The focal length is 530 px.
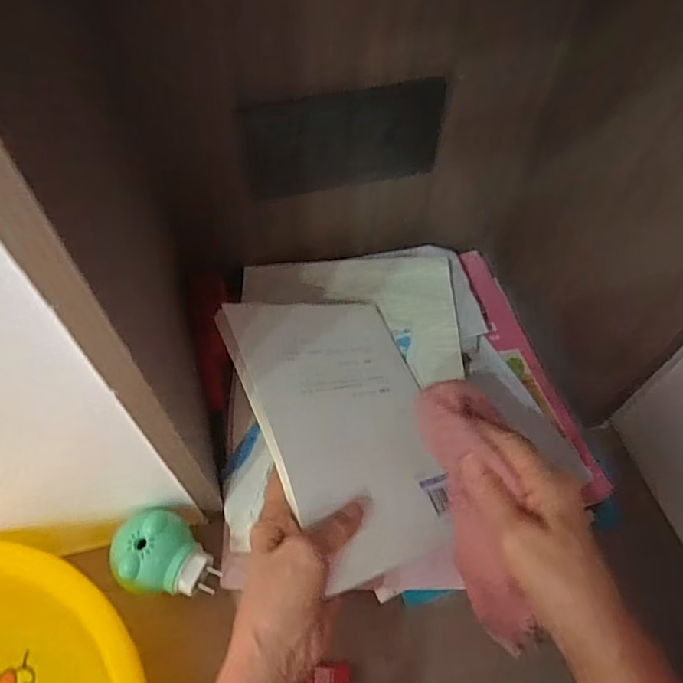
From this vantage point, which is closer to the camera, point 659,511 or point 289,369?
point 289,369

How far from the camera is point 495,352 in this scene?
1.746ft

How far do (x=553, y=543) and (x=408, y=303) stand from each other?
0.914ft

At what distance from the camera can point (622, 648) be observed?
0.275m

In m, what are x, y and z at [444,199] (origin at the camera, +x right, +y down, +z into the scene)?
(0.107, -0.147, 0.551)

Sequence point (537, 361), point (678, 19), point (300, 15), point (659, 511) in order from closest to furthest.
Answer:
point (678, 19) < point (300, 15) < point (659, 511) < point (537, 361)

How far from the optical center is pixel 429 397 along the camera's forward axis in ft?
1.187

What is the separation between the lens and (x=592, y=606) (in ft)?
0.921

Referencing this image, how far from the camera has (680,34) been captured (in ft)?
1.095

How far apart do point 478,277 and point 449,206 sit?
8.9 cm

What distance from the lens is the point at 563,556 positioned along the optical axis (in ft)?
0.948

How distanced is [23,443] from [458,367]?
0.645 m

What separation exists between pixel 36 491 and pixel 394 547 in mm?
594

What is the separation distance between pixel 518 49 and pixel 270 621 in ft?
1.509

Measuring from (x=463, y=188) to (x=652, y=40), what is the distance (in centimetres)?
21.1

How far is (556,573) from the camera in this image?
28.7cm

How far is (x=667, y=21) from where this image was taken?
33.9 centimetres

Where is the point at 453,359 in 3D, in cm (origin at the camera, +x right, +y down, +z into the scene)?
(10.4, 1.7, 49.5)

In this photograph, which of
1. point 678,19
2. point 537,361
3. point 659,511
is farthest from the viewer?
point 537,361

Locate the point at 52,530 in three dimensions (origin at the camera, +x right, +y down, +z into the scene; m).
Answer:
(-0.224, 0.146, 0.412)

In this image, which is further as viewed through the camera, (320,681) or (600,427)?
(600,427)

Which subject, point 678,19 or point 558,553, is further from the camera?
point 678,19

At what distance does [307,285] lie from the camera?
53.0 centimetres
